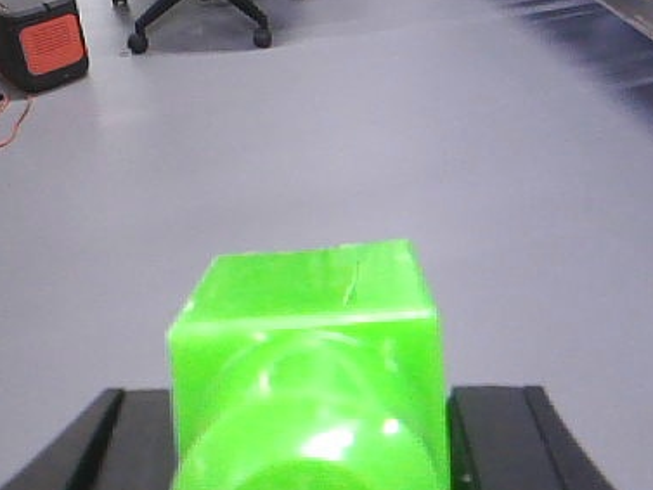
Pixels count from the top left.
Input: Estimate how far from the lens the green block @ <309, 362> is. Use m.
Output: 0.09 m
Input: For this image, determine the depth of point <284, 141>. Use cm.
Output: 214 cm
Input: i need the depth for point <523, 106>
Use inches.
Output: 88 in
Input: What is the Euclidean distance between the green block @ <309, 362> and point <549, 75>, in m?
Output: 2.40 m
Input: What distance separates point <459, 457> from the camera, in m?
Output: 0.10 m
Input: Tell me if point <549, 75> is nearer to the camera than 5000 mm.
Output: yes
